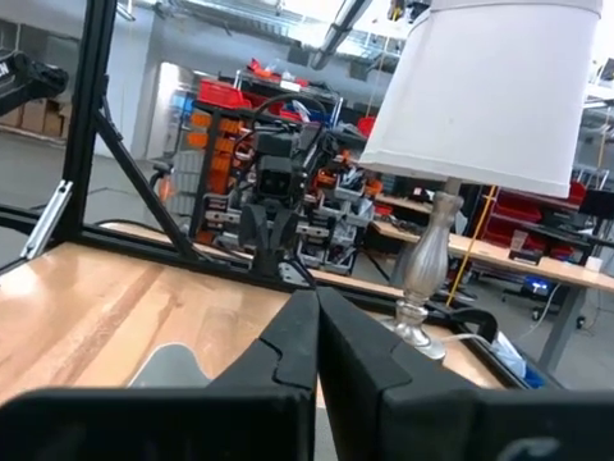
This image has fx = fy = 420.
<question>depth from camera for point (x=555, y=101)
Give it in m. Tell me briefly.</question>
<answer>Somewhere near 0.5 m.</answer>
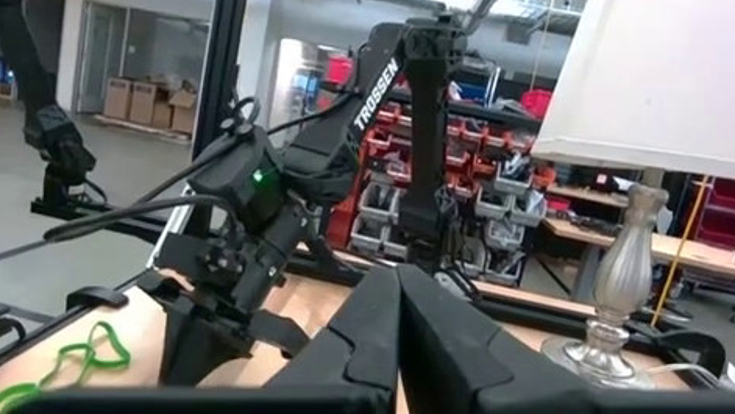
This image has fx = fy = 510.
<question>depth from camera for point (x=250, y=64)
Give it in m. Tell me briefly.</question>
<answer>Somewhere near 4.9 m.</answer>
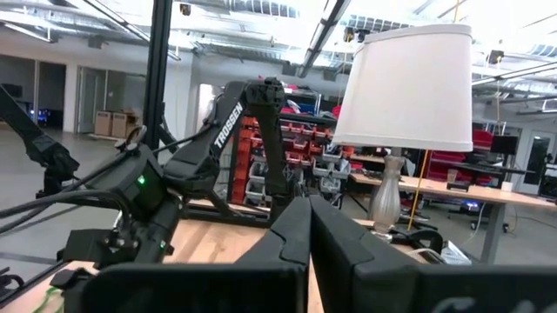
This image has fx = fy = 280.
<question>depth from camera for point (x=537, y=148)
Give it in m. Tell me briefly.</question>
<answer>Somewhere near 4.5 m.</answer>
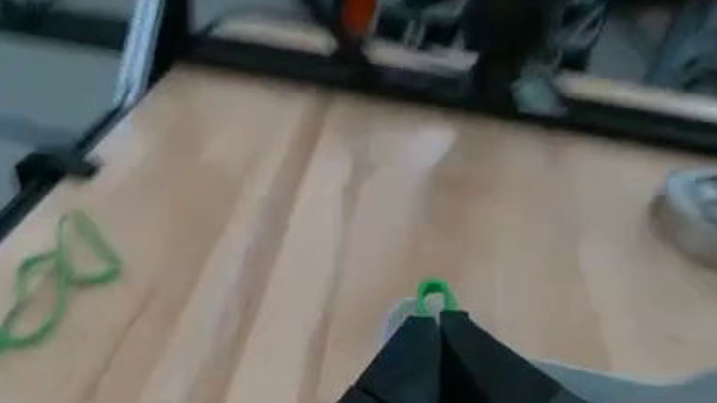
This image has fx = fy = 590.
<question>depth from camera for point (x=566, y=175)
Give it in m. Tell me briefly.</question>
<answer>Somewhere near 0.6 m.</answer>
